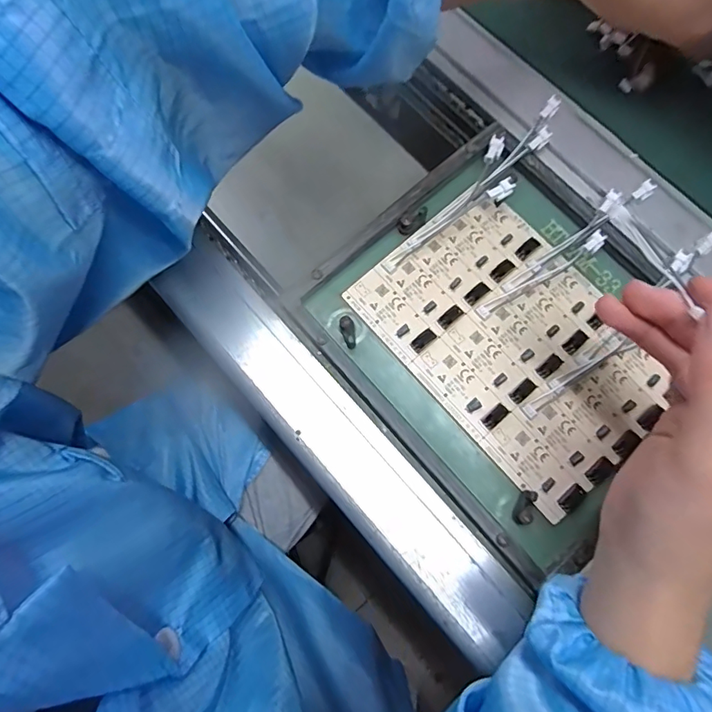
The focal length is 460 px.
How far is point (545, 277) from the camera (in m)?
0.301
